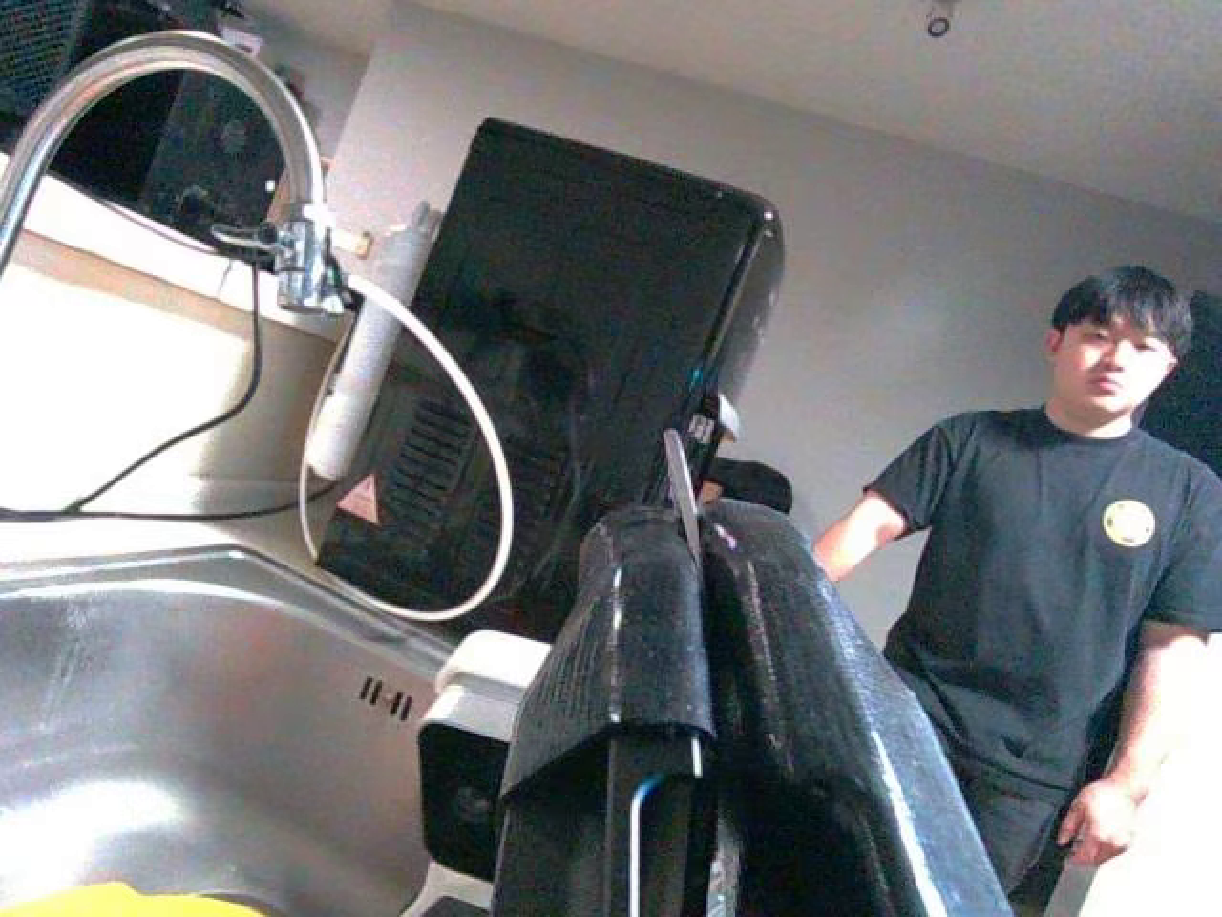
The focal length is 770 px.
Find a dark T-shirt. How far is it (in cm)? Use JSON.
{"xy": [1072, 539], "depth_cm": 107.7}
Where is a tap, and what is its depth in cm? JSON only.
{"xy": [298, 243], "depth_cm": 36.3}
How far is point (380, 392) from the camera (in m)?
0.68
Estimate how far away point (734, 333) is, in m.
0.63
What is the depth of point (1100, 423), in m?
1.07
